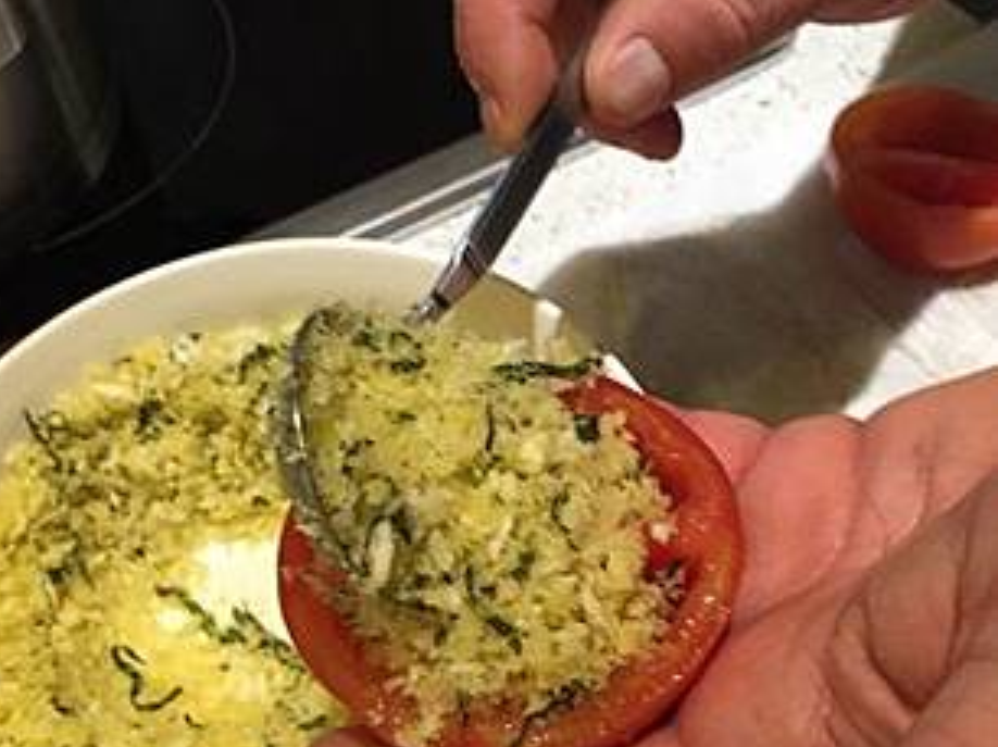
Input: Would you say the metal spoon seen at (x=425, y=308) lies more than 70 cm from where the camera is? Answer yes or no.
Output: No
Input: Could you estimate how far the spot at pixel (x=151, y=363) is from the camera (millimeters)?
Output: Around 490 mm
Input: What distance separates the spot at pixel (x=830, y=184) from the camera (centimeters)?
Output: Around 54.3 cm
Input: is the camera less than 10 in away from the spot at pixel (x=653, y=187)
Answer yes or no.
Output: No
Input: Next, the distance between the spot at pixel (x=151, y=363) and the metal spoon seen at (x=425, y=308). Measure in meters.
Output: Around 0.061 m
